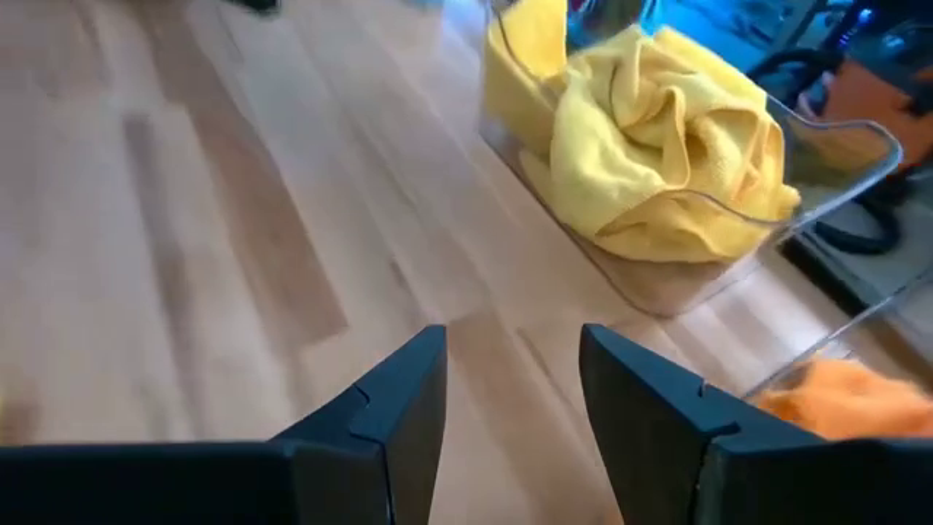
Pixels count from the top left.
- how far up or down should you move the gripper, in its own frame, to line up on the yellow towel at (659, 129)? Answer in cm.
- Up by 3.2 centimeters
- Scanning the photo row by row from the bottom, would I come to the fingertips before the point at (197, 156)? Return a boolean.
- True
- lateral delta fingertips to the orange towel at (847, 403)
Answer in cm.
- Right by 14.9 centimeters
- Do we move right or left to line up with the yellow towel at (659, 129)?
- Right
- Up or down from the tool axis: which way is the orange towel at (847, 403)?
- Down
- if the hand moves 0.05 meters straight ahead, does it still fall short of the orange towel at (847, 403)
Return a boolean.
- True
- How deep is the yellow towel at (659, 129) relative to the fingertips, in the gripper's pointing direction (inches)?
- 7.9 inches
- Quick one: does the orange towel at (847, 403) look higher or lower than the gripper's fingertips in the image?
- Lower
